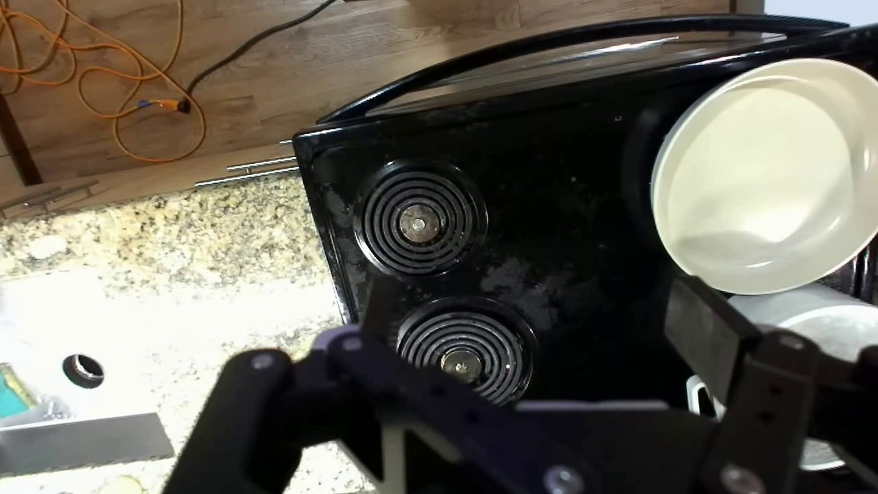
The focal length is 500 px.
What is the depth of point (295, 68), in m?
1.352
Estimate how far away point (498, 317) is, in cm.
73.4
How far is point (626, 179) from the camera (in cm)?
64.9
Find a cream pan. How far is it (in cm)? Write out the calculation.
Position in the image: (761, 171)
Edges: (764, 66), (764, 293)
Size in the image = 293 - 66 = 227 px
Real size: about 27.5 cm
Depth = focal length * real size / size in the image = 500 * 27.5 / 227 = 60.6 cm
